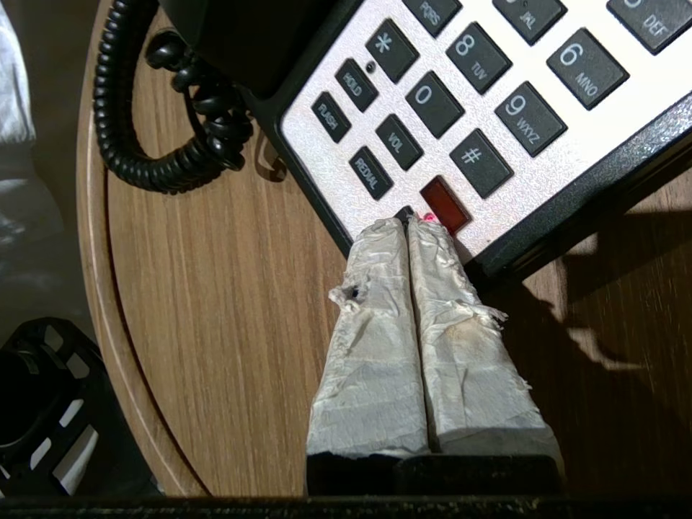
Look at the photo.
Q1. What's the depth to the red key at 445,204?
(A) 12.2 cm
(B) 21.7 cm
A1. A

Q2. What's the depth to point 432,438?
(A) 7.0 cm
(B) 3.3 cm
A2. A

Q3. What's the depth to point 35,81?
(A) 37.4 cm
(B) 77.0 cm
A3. A

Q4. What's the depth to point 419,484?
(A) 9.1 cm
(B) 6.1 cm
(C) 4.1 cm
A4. B

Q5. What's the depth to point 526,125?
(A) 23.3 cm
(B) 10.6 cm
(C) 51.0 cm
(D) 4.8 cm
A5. B

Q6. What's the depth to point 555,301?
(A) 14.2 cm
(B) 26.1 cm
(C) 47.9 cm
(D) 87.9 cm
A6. A

